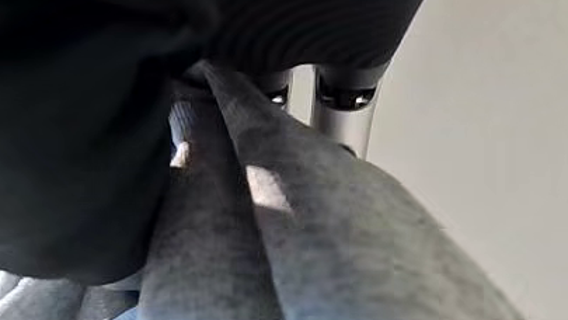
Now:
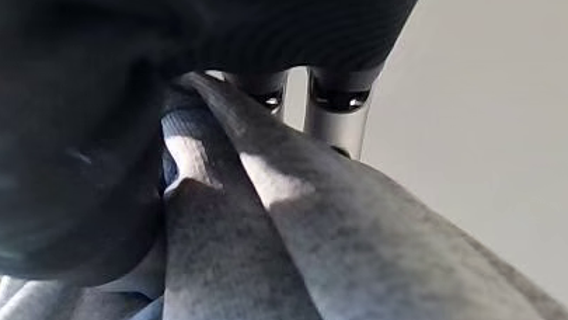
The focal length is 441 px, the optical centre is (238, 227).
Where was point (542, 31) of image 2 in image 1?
out of view
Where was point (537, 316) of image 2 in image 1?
on the gripper
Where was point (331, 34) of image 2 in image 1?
on the gripper
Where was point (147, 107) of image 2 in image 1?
on the gripper
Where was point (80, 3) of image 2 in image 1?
on the gripper
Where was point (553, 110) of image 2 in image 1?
out of view
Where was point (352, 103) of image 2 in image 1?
on the gripper
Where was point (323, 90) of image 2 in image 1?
on the gripper
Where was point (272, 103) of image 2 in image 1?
on the gripper
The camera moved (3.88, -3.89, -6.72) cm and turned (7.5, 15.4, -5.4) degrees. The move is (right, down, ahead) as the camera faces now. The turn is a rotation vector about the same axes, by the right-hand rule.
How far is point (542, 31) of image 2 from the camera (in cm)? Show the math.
Match in image 1: out of view, so can't triangulate
Depth ≈ 40.6 cm
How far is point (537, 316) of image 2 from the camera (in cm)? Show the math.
Match in image 1: it moves with the camera, so can't triangulate
Depth ≈ 6.8 cm
